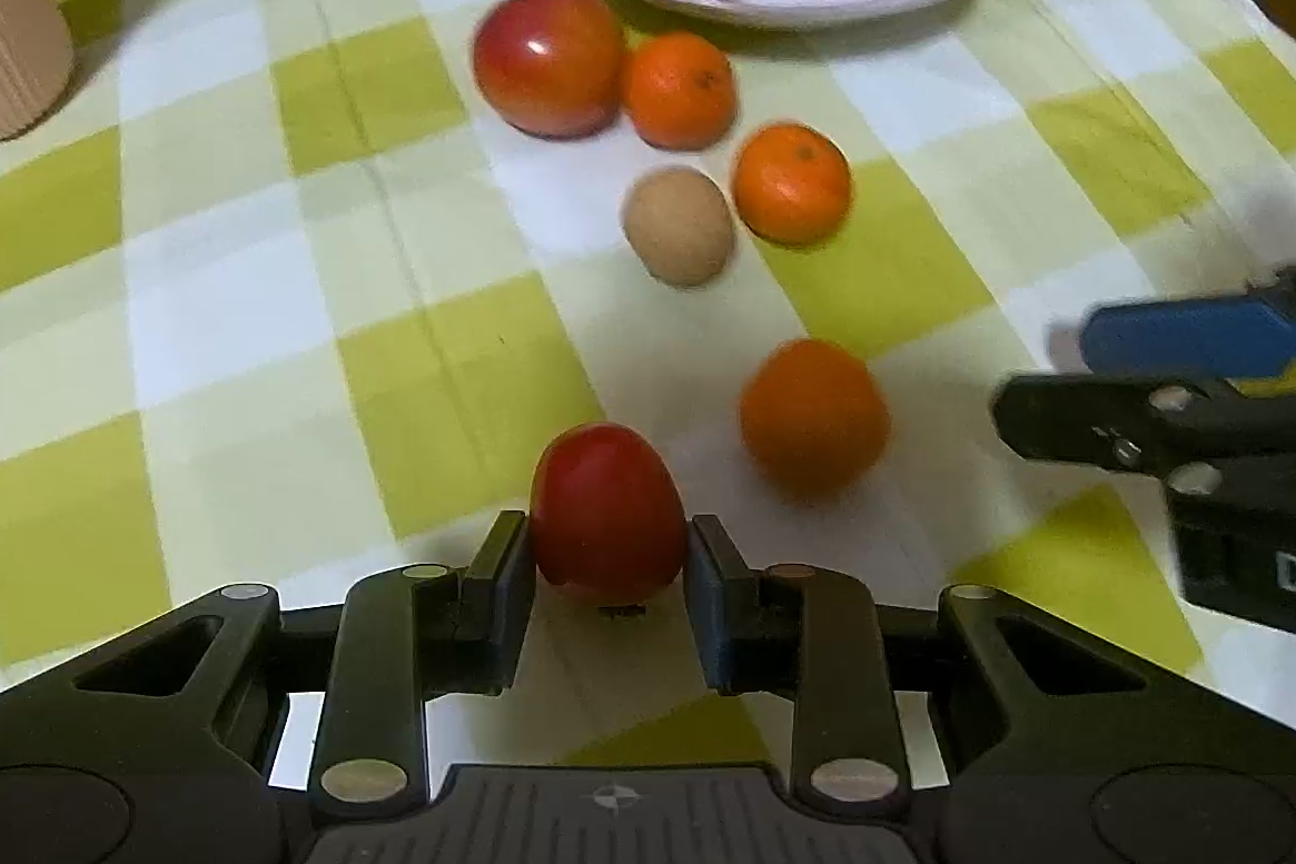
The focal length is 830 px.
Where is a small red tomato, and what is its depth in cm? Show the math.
Pixel: (609, 510)
Edges: (608, 423), (608, 607)
Span in pixels = 607 - 423 = 184 px
Real span ≈ 3.3 cm
Distance = focal length · real span / span in pixels = 830 · 3.3 / 184 = 14.9 cm
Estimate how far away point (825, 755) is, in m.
0.064
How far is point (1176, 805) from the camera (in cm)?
4.8
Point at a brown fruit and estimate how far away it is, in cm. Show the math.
Pixel: (679, 227)
Edges: (646, 174), (717, 277)
Span in pixels = √((717 - 646)² + (277 - 174)²) = 125 px
Real span ≈ 3.1 cm
Distance = focal length · real span / span in pixels = 830 · 3.1 / 125 = 20.6 cm
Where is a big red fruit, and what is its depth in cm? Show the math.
Pixel: (547, 60)
Edges: (472, 62), (626, 62)
Span in pixels = 626 - 472 = 154 px
Real span ≈ 4.2 cm
Distance = focal length · real span / span in pixels = 830 · 4.2 / 154 = 22.6 cm
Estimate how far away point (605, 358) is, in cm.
20.4
